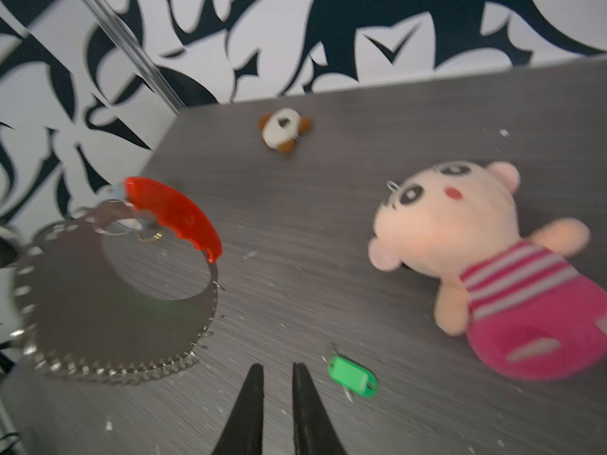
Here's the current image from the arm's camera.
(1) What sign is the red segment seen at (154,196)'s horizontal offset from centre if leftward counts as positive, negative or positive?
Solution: positive
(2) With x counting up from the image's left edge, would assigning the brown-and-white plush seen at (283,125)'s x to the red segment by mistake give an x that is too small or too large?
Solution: too large
